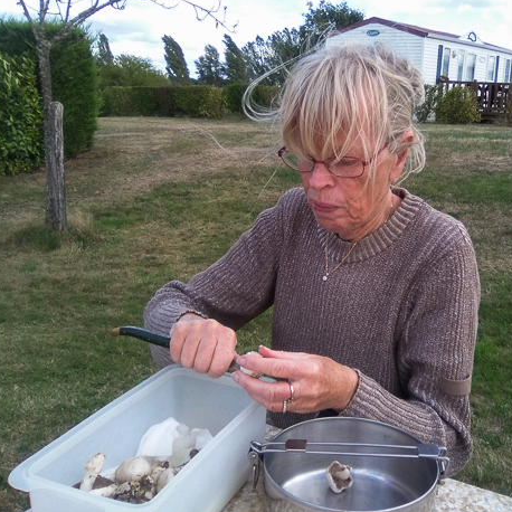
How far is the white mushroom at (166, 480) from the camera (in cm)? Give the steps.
Endpoints: (178, 468), (156, 493)
True size ≈ 5.0 cm
Size in the image = √((178 − 156)² + (493 − 468)²) = 33 px
Focal length ≈ 570 px
Depth = focal length × true size ÷ size in the image = 570 × 5.0 ÷ 33 = 86.4 cm
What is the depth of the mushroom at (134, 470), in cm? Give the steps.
Endpoints: (115, 472), (151, 467)
True size ≈ 5.6 cm
Size in the image = √((151 − 115)² + (472 − 467)²) = 36 px
Depth = focal length × true size ÷ size in the image = 570 × 5.6 ÷ 36 = 88.7 cm
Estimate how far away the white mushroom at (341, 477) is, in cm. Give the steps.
Endpoints: (337, 460), (337, 493)
True size ≈ 5.5 cm
Size in the image = 493 − 460 = 33 px
Depth = focal length × true size ÷ size in the image = 570 × 5.5 ÷ 33 = 95.0 cm
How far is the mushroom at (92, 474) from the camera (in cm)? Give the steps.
Endpoints: (99, 452), (84, 490)
True size ≈ 6.3 cm
Size in the image = √((99 − 84)² + (490 − 452)²) = 41 px
Depth = focal length × true size ÷ size in the image = 570 × 6.3 ÷ 41 = 87.6 cm
